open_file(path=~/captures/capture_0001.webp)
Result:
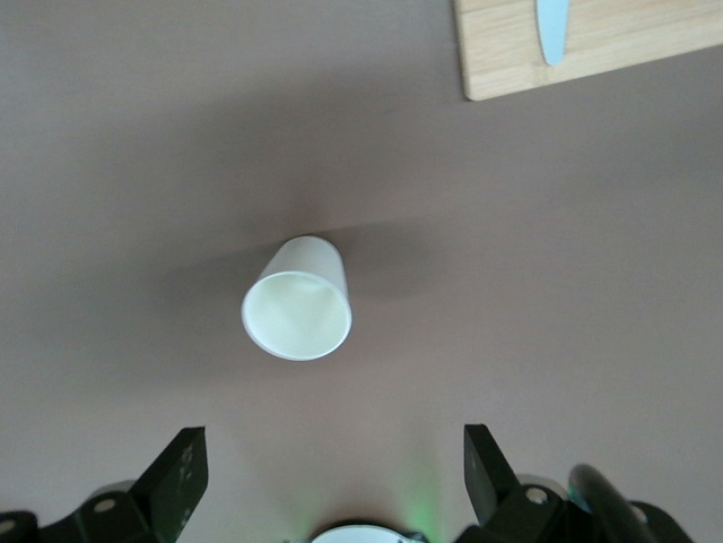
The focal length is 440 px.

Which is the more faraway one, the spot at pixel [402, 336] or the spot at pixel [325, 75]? the spot at pixel [402, 336]
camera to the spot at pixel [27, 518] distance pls ~3.9 in
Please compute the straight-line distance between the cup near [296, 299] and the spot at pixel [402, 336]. ~4.7 in
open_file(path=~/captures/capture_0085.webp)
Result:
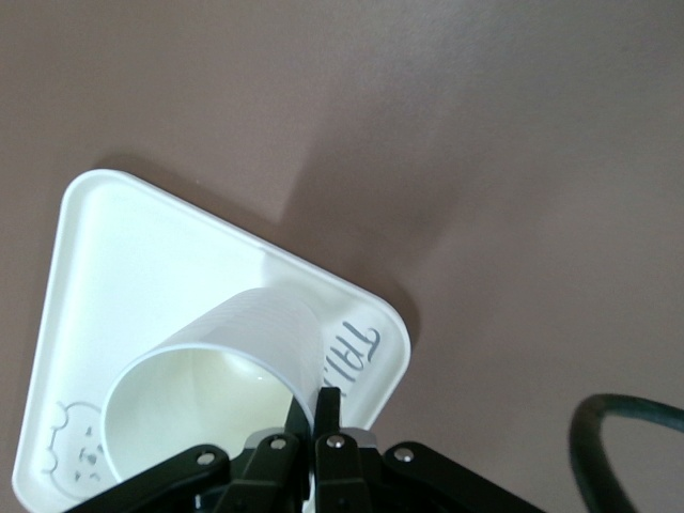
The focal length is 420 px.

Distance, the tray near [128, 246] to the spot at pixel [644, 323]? ~11.6 in
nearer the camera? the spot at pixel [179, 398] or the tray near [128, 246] the spot at pixel [179, 398]
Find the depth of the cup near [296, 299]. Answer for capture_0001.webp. ~14.1 in
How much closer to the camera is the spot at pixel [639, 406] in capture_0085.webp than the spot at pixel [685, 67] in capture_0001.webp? 3.0 in
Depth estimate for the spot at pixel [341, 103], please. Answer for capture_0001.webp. ~12.5 in
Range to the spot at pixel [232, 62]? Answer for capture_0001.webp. ~12.0 in
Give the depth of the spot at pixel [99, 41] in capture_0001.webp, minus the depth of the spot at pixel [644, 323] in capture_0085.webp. 3.2 in
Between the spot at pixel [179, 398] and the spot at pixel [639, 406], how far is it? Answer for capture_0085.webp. ~9.7 in
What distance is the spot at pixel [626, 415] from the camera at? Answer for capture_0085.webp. ~9.2 in
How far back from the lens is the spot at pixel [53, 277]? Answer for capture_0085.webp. ~10.3 in
